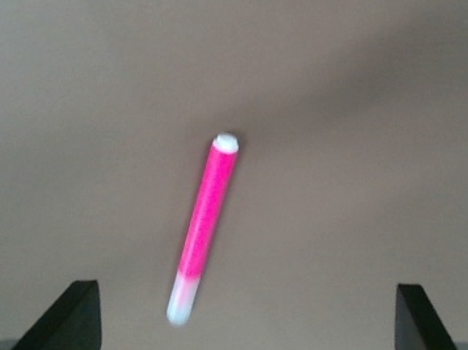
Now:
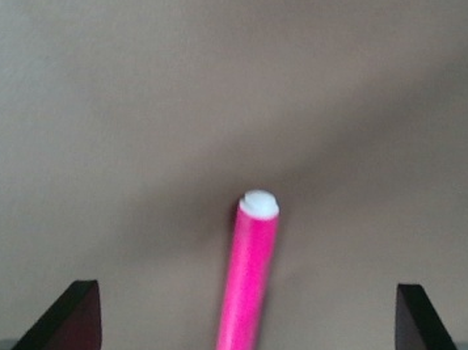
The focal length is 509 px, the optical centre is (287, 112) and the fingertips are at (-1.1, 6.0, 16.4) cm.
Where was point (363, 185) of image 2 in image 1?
[298, 136]
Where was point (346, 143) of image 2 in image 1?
[289, 107]
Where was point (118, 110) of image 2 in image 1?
[135, 68]
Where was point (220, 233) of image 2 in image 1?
[197, 159]
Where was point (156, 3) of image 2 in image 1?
[171, 2]
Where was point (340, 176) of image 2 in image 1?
[283, 128]
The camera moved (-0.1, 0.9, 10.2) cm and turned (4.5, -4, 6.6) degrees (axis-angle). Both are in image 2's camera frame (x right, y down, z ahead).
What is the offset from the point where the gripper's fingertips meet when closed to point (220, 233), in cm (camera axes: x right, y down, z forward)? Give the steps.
In image 1: (197, 159)
Lens distortion: small
Corrected for the turn = (197, 159) rotated by (-4.5, 4, -6.6) degrees = (241, 207)
Shift in y = 207 - 233 = -26 px
Pixels from centre = 207 - 112 = 95 px
Depth = (focal length * move down - pixels from centre * move ahead) / shift = (509 * 0.9 - 95 * 10.2) / (-26) = (458.1 - 969) / (-26) = -510.9 / (-26) = 19.6 cm
Right of the camera = (x - centre x) * depth / focal length = (220 - 287) * 19.6 / 509 = -2.6 cm
Down from the camera = (y - centre y) * depth / focal length = (233 - 112) * 19.6 / 509 = 4.7 cm
Offset = (right, down, depth) - fingertips = (-2.6, 4.7, 19.6) - (-1.1, 6.0, 16.4) = (-1.5, -1.3, 3.2) cm
Would the fingertips close on that exact spot? no
